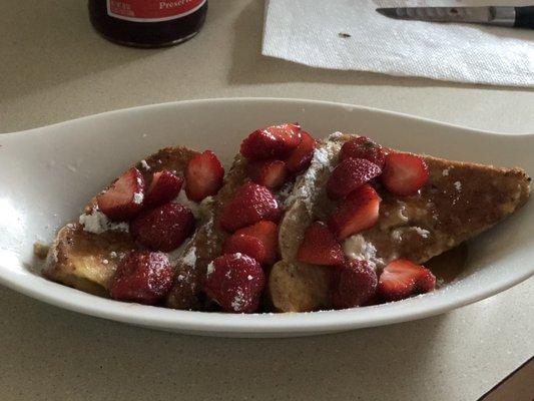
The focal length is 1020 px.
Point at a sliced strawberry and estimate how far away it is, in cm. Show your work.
Pixel: (163, 227)
Edge pixels: (131, 234), (193, 220)
Apparent size = sqrt((193 - 131)**2 + (234 - 220)**2) = 64 px
Physical size ~ 3.0 cm
Distance = focal length * physical size / apparent size = 1020 * 3.0 / 64 = 47.8 cm
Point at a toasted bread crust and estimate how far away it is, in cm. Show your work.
Pixel: (397, 222)
Edge pixels: (275, 266), (527, 177)
Apparent size = sqrt((527 - 275)**2 + (266 - 177)**2) = 267 px
Physical size ~ 12.8 cm
Distance = focal length * physical size / apparent size = 1020 * 12.8 / 267 = 48.9 cm
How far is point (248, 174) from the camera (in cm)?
50.5
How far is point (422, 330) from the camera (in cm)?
48.5
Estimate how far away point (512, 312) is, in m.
0.50
